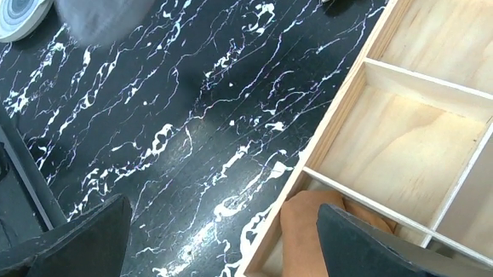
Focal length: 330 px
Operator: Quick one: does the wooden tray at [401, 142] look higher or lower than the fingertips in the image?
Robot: In the image, the wooden tray at [401, 142] appears higher than the fingertips.
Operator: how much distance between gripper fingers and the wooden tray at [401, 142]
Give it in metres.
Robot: 0.228 metres in a straight line.
